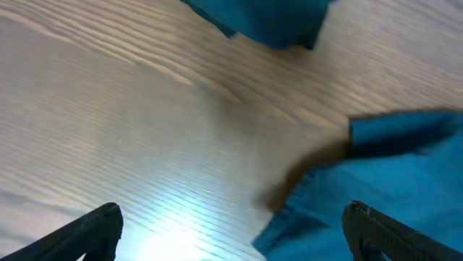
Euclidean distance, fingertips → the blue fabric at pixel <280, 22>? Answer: Approximately 19 centimetres
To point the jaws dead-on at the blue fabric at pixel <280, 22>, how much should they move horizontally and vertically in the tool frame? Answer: 4 centimetres to the right; 7 centimetres up
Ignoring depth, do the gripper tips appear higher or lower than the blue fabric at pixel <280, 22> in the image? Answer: Lower
